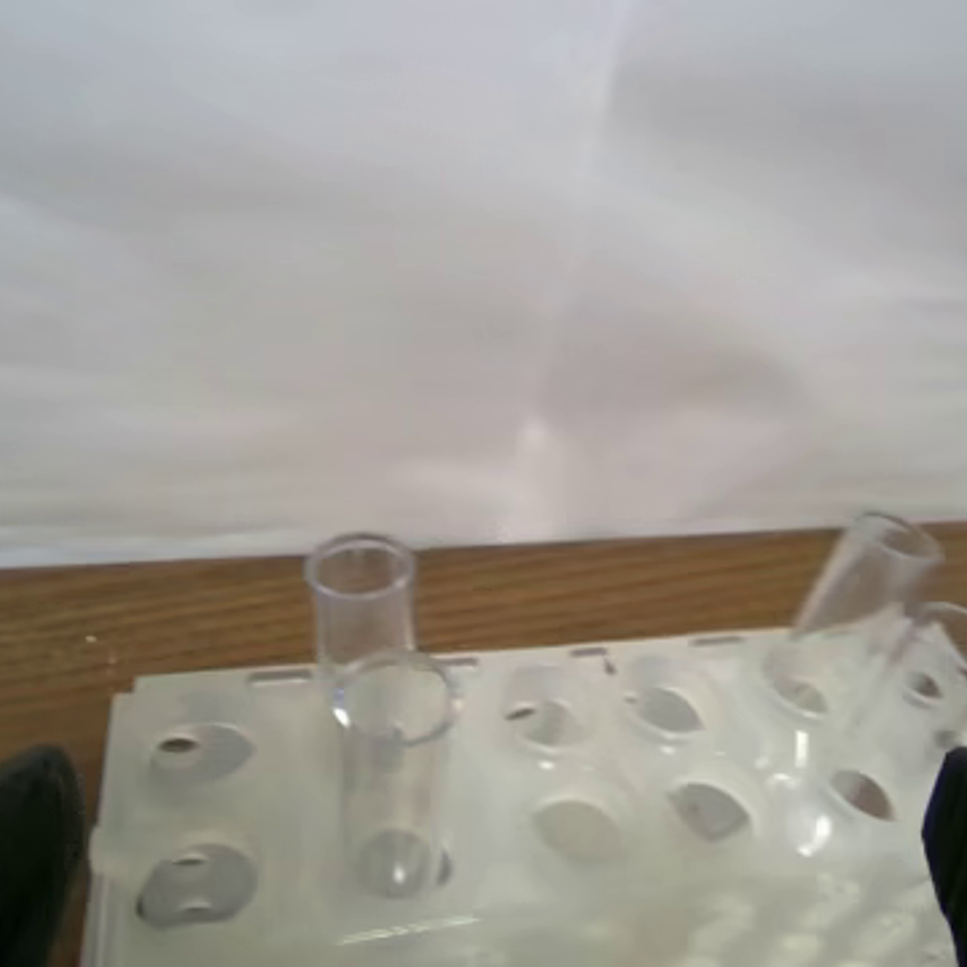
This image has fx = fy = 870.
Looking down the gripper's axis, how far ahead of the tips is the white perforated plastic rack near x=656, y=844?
1.8 inches or so.
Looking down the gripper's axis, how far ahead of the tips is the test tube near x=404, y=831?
1.4 inches or so.
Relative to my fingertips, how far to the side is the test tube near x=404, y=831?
Just about 0.7 inches to the left.
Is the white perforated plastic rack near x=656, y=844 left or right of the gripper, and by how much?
1.0 inches to the right to line up with the white perforated plastic rack near x=656, y=844.
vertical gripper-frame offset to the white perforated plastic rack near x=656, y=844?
You need 2.2 inches down.
